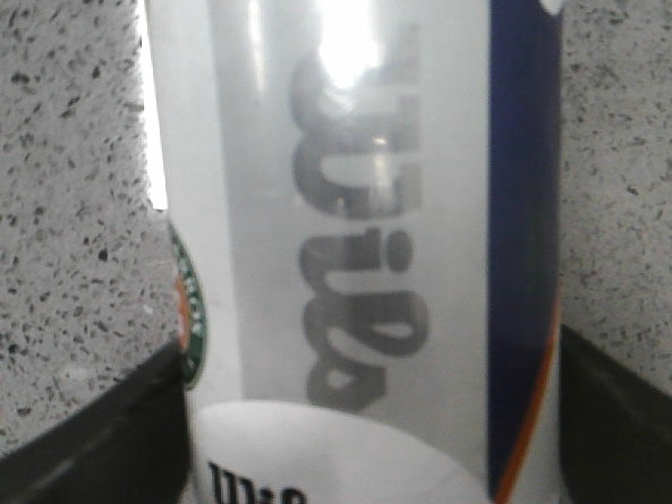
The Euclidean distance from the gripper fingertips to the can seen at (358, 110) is 64 mm.
